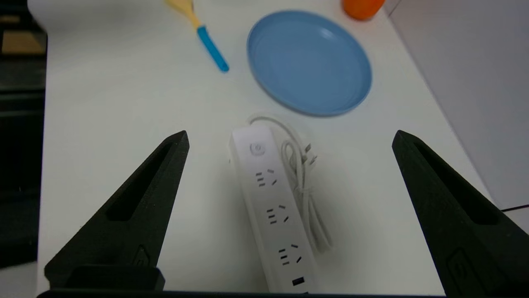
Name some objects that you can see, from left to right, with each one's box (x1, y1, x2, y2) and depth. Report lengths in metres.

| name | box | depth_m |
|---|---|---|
| white power strip | [230, 125, 318, 293] | 0.270 |
| blue plate | [247, 11, 372, 116] | 0.435 |

